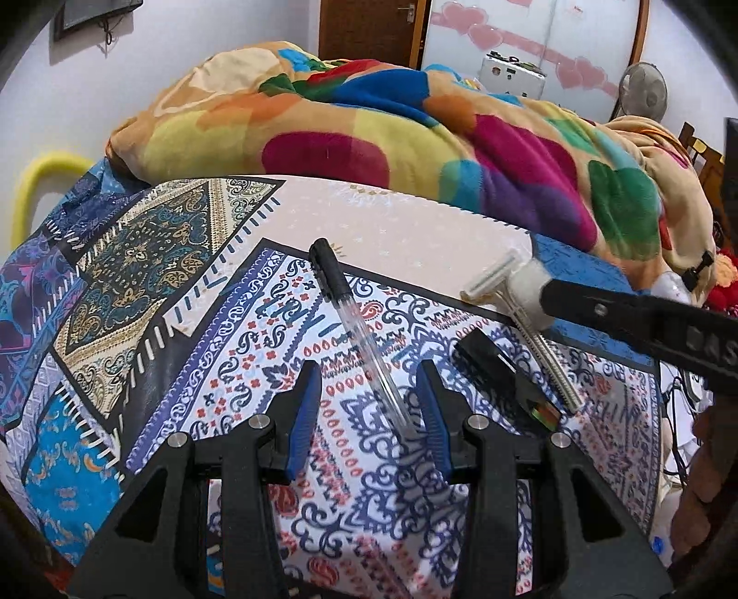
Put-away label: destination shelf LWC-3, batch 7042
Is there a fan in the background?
Yes, there is a fan in the background on the right.

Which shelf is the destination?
The destination shelf is LWC-3.

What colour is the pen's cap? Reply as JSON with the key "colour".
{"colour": "black"}

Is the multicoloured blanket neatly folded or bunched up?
The multicoloured blanket is bunched up.

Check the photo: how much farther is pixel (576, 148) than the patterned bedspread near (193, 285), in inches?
approximately 3.5in

